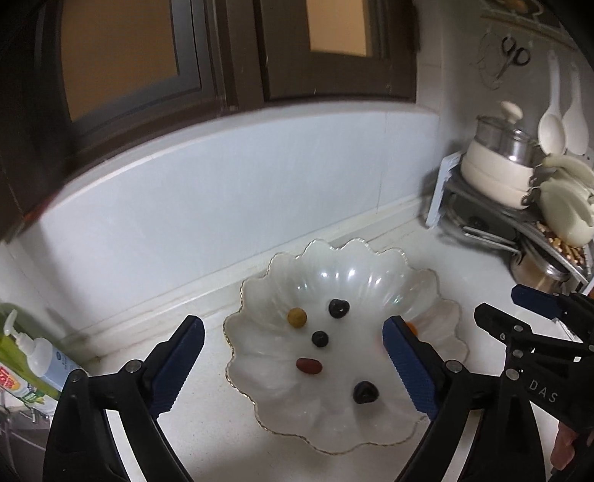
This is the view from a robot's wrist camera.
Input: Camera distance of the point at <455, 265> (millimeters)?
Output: Approx. 381 millimetres
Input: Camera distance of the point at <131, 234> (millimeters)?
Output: Approx. 227 millimetres
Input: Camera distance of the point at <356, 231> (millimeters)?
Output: Approx. 413 millimetres
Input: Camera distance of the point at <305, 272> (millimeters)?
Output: Approx. 338 millimetres
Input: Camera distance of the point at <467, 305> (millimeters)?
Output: Approx. 307 millimetres
